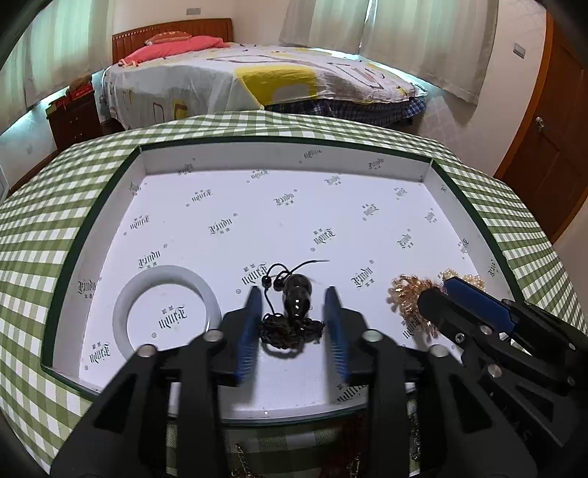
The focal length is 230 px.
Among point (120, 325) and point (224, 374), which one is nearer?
point (224, 374)

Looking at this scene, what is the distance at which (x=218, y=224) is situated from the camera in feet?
0.54

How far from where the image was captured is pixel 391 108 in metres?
0.86

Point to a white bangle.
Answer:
(123, 313)

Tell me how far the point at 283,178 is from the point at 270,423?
0.19 metres

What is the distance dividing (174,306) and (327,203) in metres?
0.14

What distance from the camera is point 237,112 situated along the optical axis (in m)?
0.34

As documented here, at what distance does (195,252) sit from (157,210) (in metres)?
0.06

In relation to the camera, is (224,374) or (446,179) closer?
(224,374)

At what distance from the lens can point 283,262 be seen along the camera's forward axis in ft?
0.49

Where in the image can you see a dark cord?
(290, 331)

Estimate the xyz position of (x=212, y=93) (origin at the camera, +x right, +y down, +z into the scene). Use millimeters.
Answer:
(-160, -285, 361)

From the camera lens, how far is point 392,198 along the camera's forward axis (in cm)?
21.4

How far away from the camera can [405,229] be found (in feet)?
0.61

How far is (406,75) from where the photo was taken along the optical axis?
1.10 meters

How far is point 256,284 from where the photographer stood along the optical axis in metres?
0.14

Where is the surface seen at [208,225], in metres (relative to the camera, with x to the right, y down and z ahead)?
(-0.064, -0.010, 0.162)

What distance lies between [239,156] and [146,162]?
0.10 meters

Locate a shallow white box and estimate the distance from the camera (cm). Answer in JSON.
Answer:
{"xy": [283, 156], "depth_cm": 21.1}

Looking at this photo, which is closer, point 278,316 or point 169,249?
point 278,316
